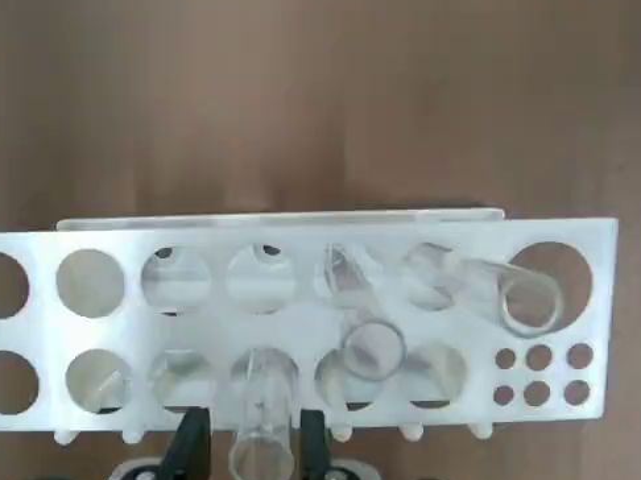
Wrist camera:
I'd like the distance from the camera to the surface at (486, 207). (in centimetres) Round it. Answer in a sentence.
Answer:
Its depth is about 26 cm.
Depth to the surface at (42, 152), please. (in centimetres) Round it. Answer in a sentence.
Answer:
The surface at (42, 152) sits about 25 cm away.
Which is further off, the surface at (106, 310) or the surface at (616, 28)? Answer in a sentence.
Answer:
The surface at (616, 28) is further.
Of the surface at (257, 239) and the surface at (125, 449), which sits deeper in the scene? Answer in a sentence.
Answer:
It's the surface at (125, 449).
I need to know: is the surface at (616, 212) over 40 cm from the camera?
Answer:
no
